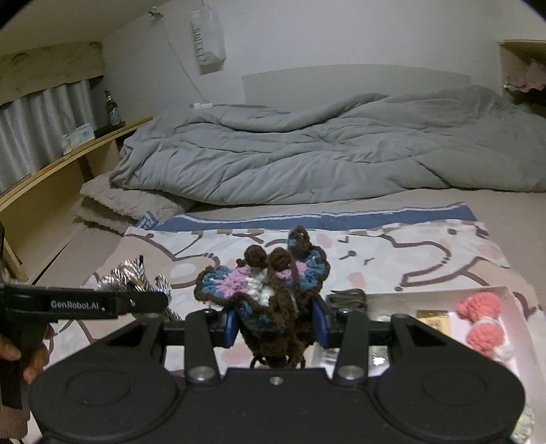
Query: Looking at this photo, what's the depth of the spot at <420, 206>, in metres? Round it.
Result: Approximately 0.61 m
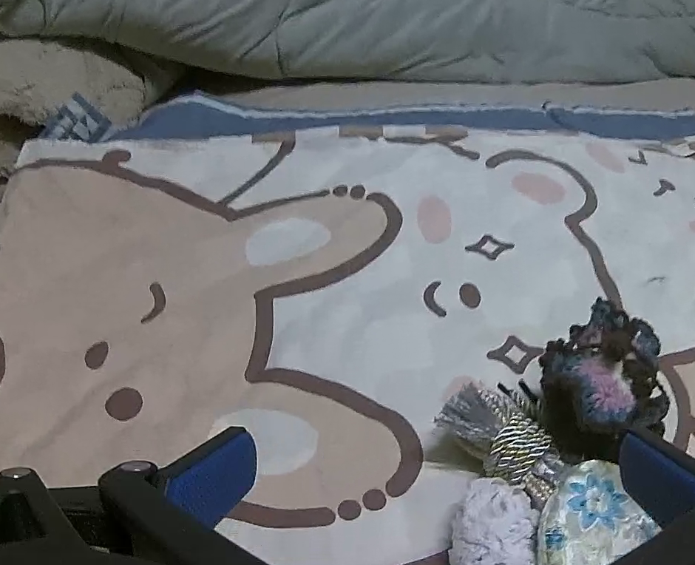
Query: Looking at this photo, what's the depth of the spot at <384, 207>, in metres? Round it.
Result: Approximately 0.44 m
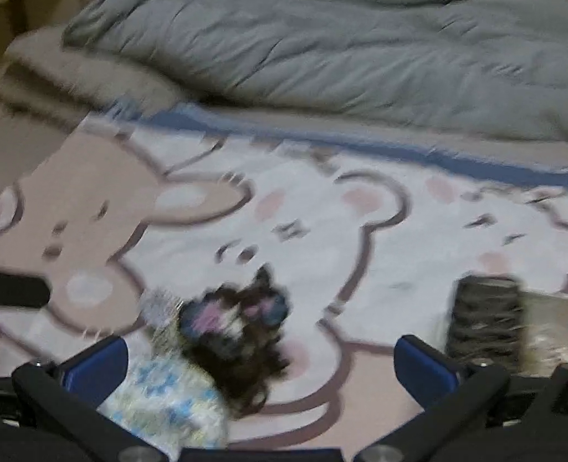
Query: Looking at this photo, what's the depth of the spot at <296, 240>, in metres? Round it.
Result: Approximately 0.43 m
